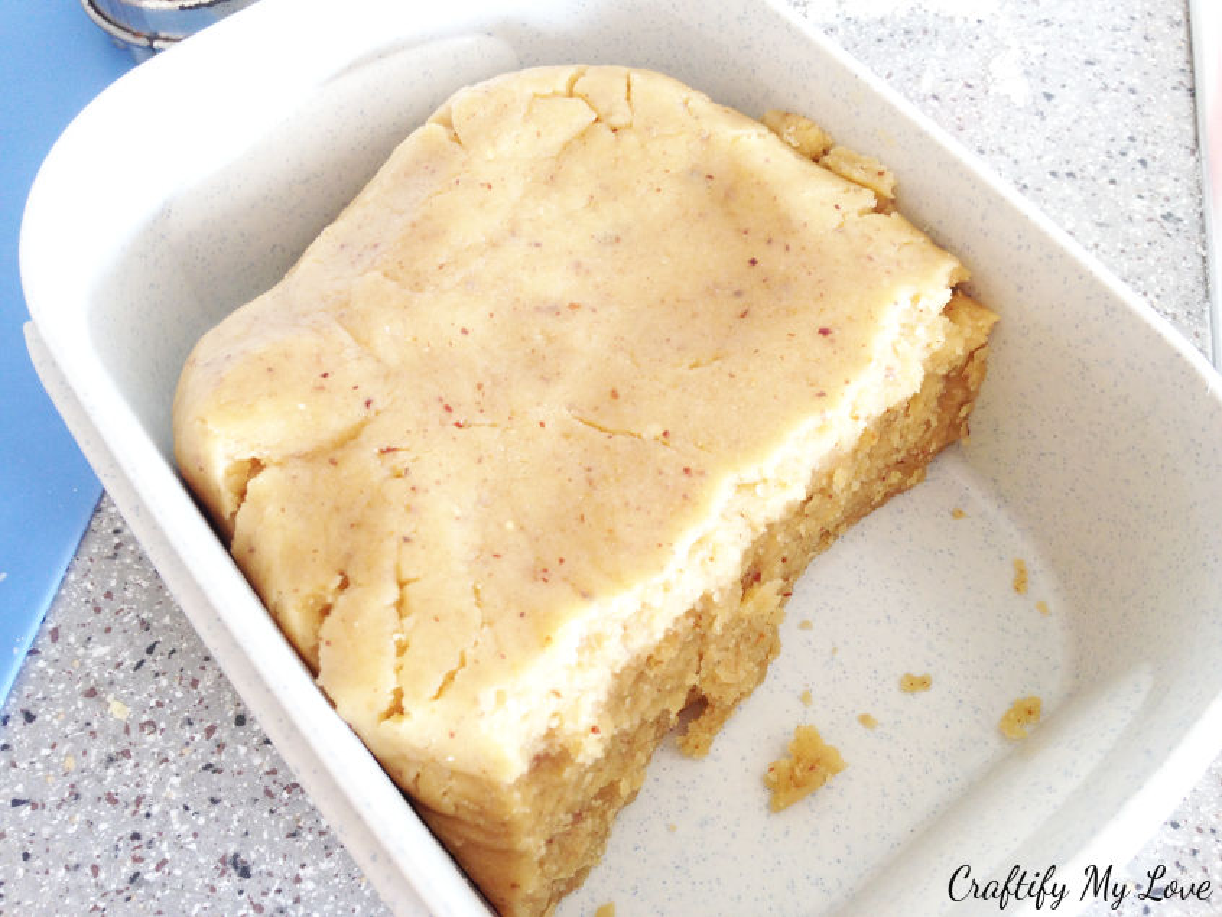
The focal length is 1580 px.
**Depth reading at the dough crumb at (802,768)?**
24.8 centimetres

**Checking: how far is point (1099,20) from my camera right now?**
32.1 centimetres

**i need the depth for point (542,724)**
21.7 centimetres

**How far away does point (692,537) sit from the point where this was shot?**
22.7 centimetres

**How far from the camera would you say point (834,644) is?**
26.3 centimetres

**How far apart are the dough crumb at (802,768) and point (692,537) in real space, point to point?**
4.6 centimetres

